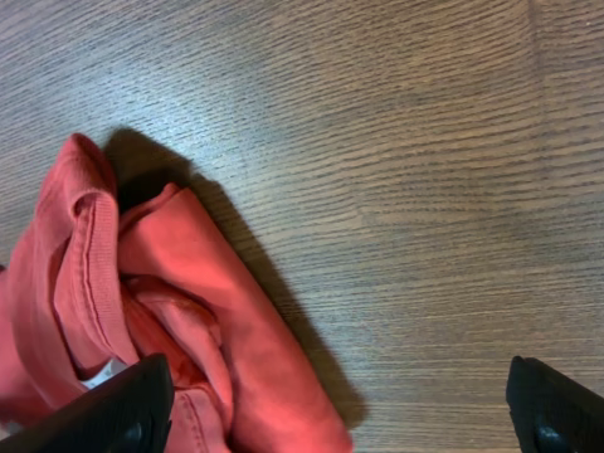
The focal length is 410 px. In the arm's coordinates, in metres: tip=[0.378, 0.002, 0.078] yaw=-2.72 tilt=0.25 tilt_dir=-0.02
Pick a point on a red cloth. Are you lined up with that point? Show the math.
Red cloth: pixel (123, 287)
Spot straight below the gripper: (396, 242)
Offset right in the image ~ -0.118 m
Offset up in the image ~ -0.021 m
Image right, in the arm's axes = (cos(yaw), sin(yaw)) = (cos(-2.72), sin(-2.72)) = (-0.912, -0.409)
Image up, in the arm's axes = (-sin(yaw), cos(yaw)) = (0.409, -0.912)
Move = offset right * image right + offset up * image up = -0.118 * (-0.912, -0.409) + (-0.021) * (0.409, -0.912) = (0.099, 0.067) m
Target = tip + move = (0.378, 0.002) + (0.099, 0.067) = (0.477, 0.069) m
Distance to move = sqrt(0.099**2 + 0.067**2) = 0.120 m
Lined up (within 0.02 m)? 0.120 >= 0.02, so no
